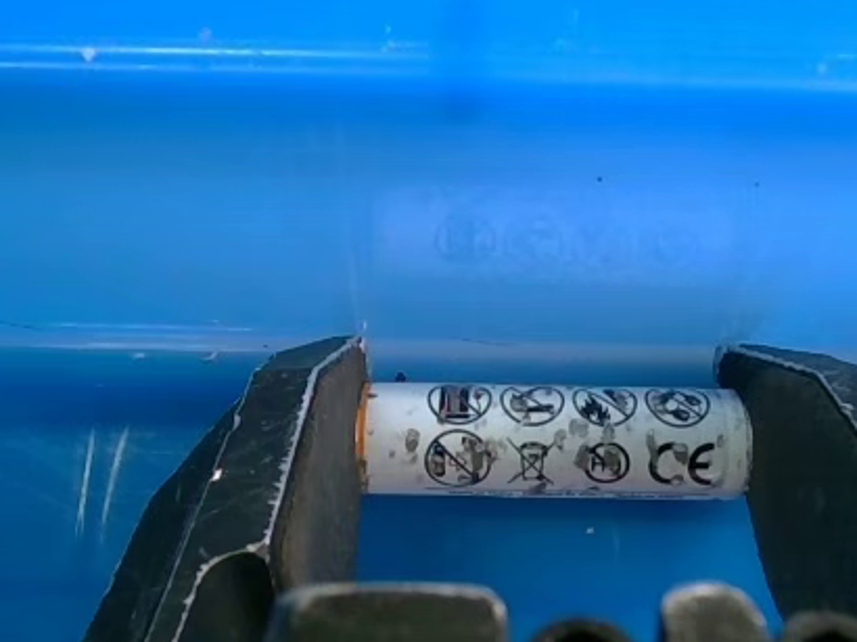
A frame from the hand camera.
| the battery at pixel <559, 440> - width | 0.013 metres |
| real length of the battery at pixel <559, 440> | 0.044 metres |
| the battery at pixel <559, 440> depth from viewpoint | 0.094 metres |
